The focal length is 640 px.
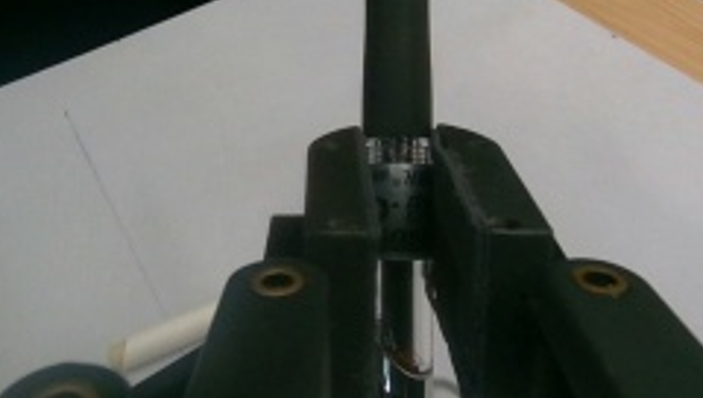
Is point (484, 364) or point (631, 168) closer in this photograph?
point (484, 364)

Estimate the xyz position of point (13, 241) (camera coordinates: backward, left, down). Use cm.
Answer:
(-31.3, 16.7, 2.1)

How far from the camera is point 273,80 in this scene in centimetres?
37.7

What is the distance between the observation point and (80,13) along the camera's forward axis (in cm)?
52.0

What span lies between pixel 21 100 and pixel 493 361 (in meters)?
0.39

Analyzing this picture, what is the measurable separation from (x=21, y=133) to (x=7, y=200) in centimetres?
5.2

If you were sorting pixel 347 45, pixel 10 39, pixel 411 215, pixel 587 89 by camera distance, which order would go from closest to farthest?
pixel 411 215 → pixel 587 89 → pixel 347 45 → pixel 10 39

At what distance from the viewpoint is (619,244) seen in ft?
0.93

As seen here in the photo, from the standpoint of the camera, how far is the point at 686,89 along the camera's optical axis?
342 mm

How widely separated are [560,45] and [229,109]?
199mm

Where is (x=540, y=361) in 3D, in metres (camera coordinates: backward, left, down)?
(-0.073, -0.021, 0.018)

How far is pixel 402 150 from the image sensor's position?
97 millimetres

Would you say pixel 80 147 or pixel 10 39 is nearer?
pixel 80 147

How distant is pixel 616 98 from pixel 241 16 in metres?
0.24

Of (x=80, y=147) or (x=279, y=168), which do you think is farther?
(x=80, y=147)

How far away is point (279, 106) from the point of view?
0.36m

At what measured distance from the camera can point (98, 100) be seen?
0.38 metres

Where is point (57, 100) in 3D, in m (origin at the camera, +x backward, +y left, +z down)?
(-0.379, 0.179, -0.060)

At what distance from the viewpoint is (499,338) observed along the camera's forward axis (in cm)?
7.5

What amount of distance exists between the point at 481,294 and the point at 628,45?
34.5 cm

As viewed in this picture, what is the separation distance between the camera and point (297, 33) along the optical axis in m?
0.41

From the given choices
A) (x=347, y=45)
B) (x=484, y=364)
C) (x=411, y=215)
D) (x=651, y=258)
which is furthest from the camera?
(x=347, y=45)

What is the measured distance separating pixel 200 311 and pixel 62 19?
359 millimetres
